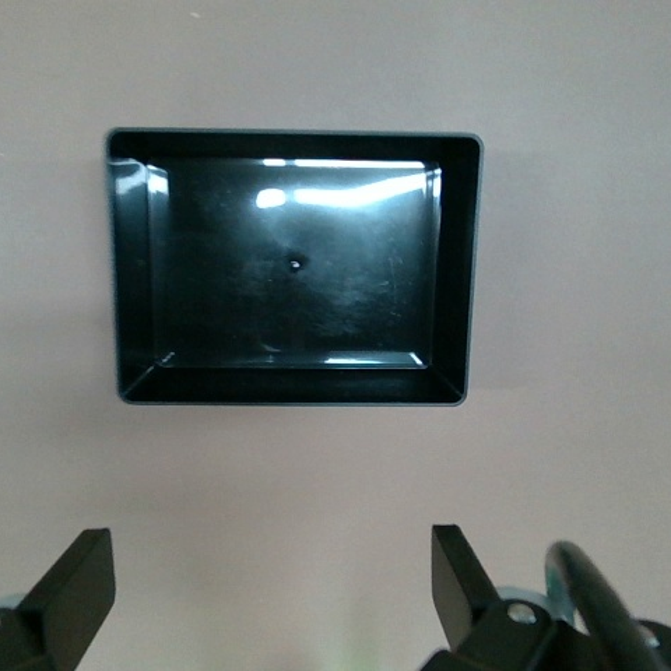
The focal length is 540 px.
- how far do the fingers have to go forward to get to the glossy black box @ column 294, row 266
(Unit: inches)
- Approx. 16.8 in
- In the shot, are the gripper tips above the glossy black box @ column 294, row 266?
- No
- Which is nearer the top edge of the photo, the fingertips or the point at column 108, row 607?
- The fingertips
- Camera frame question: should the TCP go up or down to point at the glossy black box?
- Up
